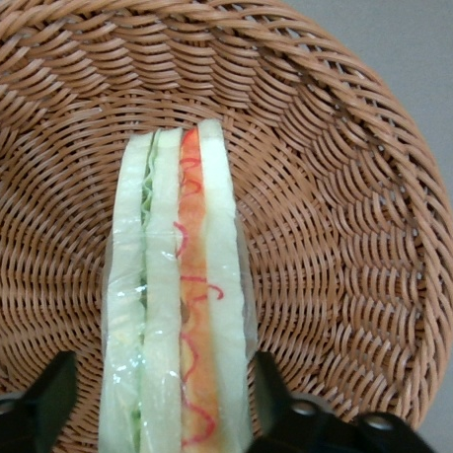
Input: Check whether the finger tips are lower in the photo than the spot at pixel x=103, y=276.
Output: yes
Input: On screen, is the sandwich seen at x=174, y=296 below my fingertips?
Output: no
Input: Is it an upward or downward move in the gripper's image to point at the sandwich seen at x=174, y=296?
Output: up
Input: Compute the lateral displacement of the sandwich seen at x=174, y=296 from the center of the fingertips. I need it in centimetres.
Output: right by 0.4 centimeters
